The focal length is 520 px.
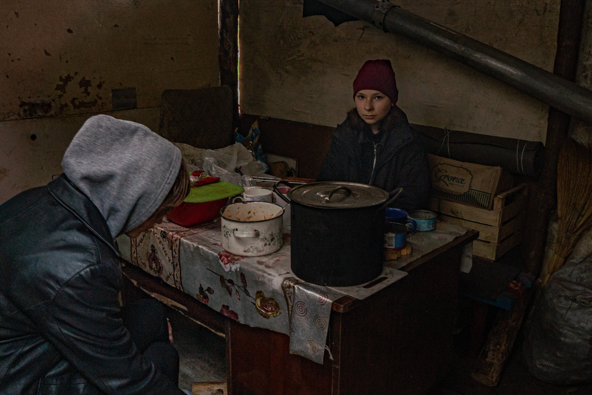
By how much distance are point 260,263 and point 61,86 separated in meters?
2.74

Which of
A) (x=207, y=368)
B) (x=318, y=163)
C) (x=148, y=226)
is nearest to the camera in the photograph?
(x=148, y=226)

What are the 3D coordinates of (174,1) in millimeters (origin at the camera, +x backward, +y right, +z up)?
(-4666, -1063, 1720)

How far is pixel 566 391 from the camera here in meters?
3.04

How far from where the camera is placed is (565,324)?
117 inches

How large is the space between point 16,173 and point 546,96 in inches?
146

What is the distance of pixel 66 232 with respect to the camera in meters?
1.55

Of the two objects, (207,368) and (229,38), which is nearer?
(207,368)

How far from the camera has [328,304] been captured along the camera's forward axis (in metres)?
1.95

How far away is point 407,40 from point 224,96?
202cm

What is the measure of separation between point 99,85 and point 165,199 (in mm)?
3054

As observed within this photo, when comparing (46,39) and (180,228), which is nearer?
(180,228)

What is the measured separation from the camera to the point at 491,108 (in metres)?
3.52

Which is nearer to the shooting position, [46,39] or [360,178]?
[360,178]

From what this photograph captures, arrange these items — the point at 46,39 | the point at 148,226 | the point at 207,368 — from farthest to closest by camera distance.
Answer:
the point at 46,39 > the point at 207,368 > the point at 148,226

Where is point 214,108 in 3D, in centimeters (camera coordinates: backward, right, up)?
(-508, -78, 85)

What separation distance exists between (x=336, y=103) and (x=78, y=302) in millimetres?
3254

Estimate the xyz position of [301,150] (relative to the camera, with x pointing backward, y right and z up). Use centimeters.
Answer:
(-485, 5, 44)

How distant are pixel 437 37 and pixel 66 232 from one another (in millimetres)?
2631

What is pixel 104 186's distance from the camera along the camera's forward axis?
1.61 metres

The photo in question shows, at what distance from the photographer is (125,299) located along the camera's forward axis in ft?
11.0

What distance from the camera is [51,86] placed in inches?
160

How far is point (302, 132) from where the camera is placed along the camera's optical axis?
4.78 meters
